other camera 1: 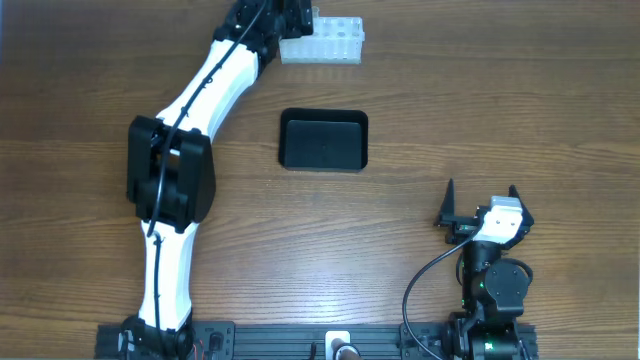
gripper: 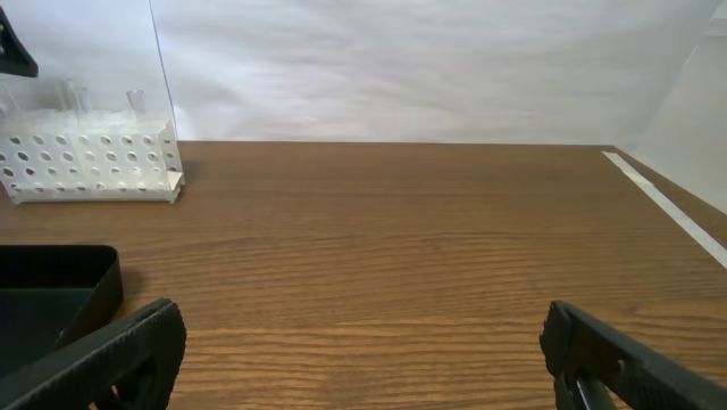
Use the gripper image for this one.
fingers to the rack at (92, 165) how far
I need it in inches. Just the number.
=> 17.5
